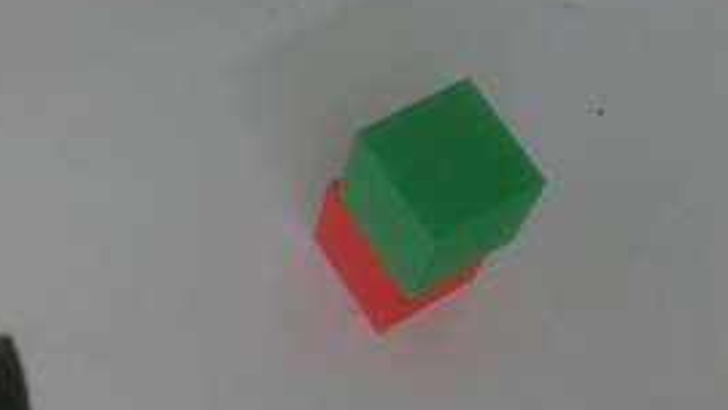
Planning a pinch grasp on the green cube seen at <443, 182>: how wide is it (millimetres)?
Roughly 66 mm.
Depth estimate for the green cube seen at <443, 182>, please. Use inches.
It's 17 in away.
